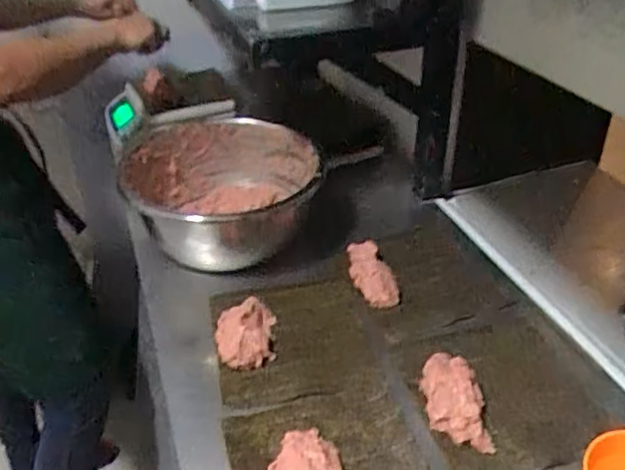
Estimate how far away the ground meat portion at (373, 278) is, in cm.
83.4
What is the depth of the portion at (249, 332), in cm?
75.4
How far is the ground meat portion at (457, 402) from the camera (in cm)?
66.0
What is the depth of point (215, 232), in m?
0.883
